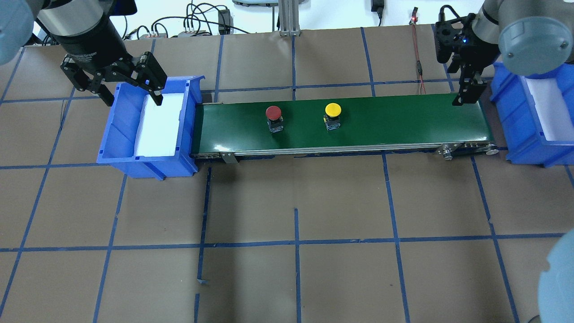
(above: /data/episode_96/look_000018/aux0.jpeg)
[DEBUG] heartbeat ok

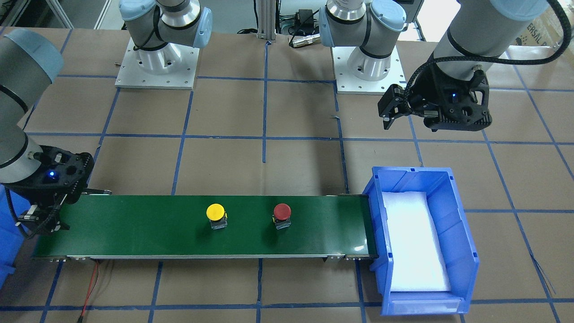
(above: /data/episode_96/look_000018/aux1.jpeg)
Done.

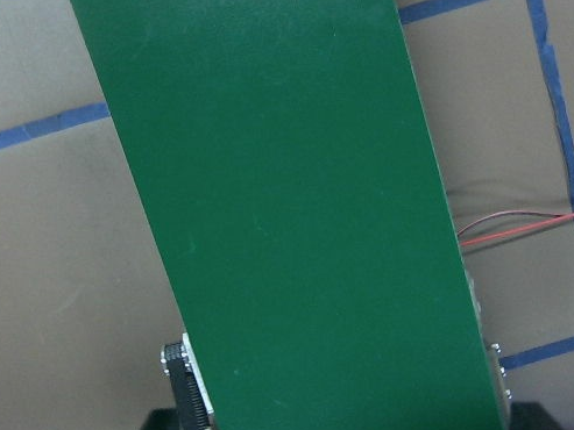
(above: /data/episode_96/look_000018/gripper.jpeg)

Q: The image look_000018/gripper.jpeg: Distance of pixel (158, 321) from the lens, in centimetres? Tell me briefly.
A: Somewhere near 33.6 centimeters.
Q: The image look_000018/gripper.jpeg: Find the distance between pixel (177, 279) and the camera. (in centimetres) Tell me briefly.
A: Estimated at 25.9 centimeters.
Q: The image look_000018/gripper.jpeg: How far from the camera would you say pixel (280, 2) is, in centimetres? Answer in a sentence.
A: That's 24.3 centimeters.
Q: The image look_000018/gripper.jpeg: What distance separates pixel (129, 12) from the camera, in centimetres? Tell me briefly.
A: 24.4 centimeters or so.
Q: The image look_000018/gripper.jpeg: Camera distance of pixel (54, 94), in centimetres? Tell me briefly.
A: Roughly 31.8 centimeters from the viewpoint.
